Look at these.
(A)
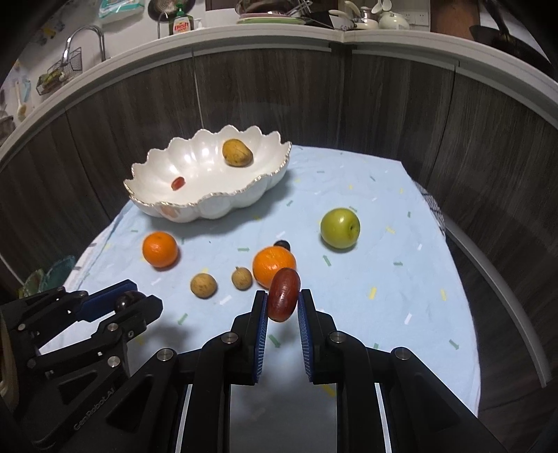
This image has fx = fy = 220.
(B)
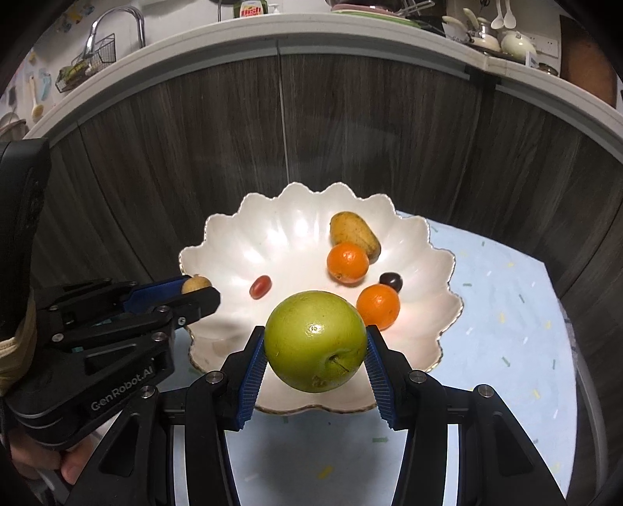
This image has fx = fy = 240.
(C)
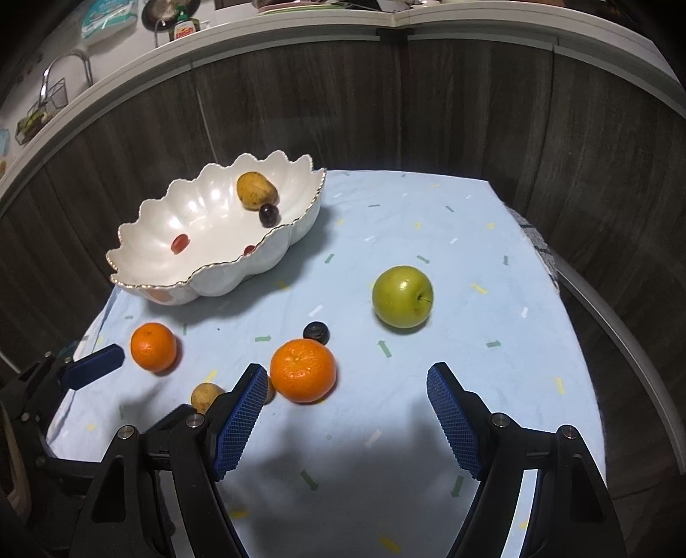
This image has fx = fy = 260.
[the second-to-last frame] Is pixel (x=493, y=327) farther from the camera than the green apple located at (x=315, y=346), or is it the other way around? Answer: pixel (x=493, y=327)
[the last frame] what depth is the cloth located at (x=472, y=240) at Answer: 27.4 centimetres
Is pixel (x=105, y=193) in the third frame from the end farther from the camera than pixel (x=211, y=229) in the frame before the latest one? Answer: yep
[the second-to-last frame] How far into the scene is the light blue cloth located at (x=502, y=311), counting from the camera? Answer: 24.3 centimetres
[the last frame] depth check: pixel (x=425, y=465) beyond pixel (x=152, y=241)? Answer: nope
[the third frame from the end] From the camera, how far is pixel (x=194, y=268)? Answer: 24.2 centimetres
